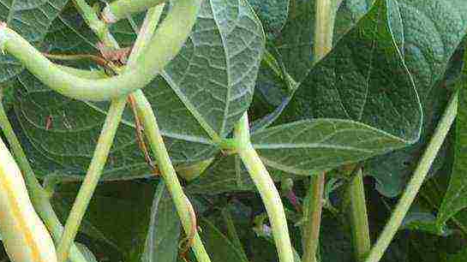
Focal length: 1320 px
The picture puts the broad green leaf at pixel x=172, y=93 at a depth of 320 millimetres.
